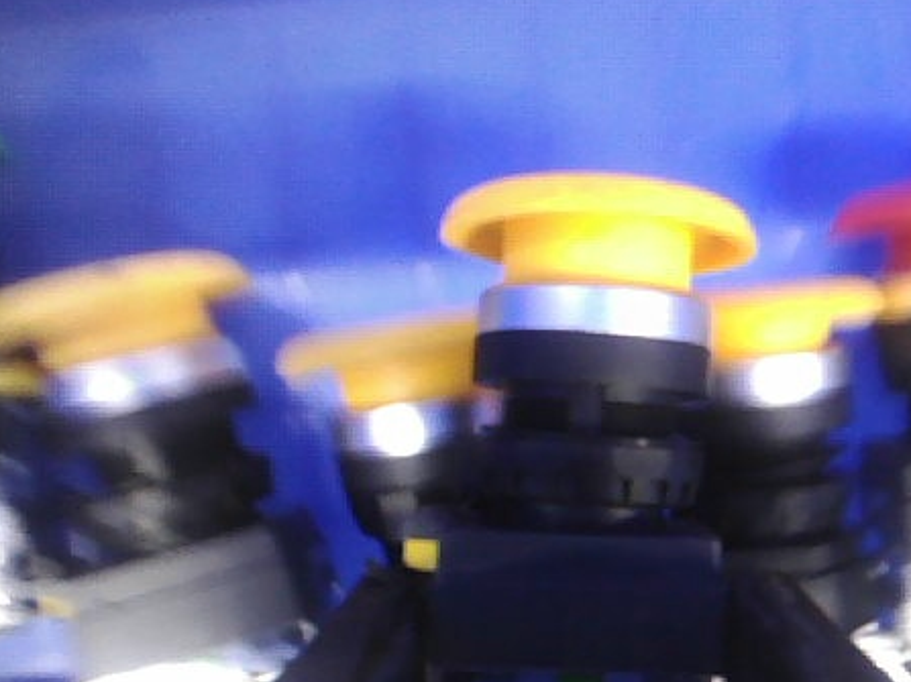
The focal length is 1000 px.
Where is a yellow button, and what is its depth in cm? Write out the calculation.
Position in the image: (561, 226)
Edges: (443, 222), (755, 237)
Size in the image = sqrt((755 - 443)^2 + (237 - 222)^2) = 312 px
Actual size ≈ 3.7 cm
Distance from the camera = focal length * actual size / size in the image = 1000 * 3.7 / 312 = 11.9 cm
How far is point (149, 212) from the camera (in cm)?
18.2
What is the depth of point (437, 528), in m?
0.112
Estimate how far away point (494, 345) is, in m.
0.115
